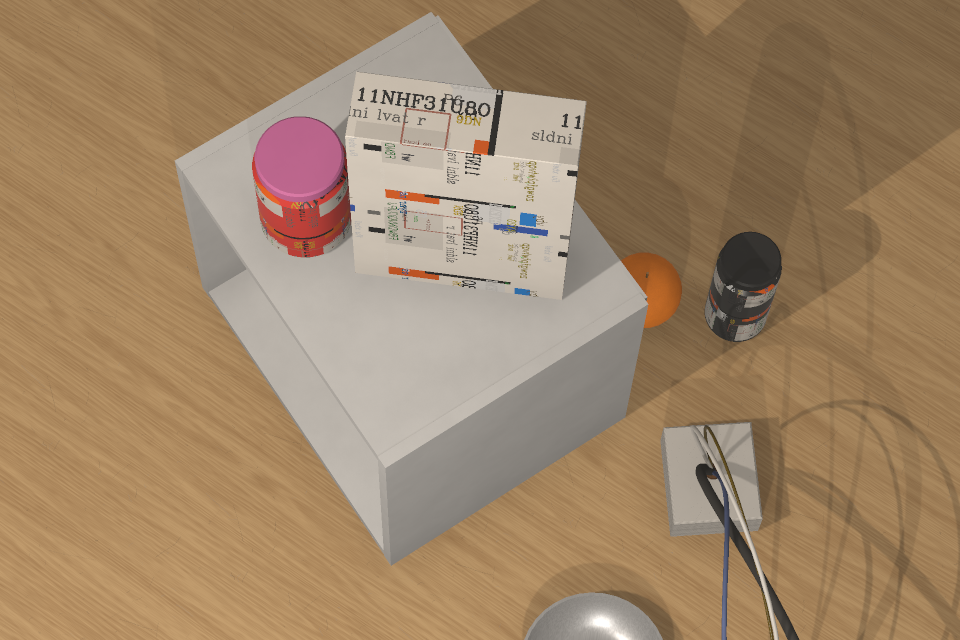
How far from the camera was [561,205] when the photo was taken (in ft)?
7.049

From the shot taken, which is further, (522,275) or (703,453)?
(703,453)

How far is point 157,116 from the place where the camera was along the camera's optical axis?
8.999 feet

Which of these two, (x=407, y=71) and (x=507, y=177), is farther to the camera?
(x=407, y=71)

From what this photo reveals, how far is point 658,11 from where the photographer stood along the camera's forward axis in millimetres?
2799

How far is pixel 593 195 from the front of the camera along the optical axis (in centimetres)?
271.7

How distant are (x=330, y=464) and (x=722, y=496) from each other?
39.3 centimetres

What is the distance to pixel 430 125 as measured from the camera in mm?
2086

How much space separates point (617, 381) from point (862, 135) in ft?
1.488

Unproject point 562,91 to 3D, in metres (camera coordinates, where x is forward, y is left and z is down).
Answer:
(2.762, -0.088, -0.245)

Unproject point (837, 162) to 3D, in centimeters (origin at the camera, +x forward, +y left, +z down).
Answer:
(273.6, -38.0, -16.7)

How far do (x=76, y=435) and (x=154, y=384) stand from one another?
0.094 m

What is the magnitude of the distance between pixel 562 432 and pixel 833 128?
19.12 inches

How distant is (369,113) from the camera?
2.089 m

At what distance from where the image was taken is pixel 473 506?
256.2 cm

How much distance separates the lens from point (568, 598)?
2522 millimetres
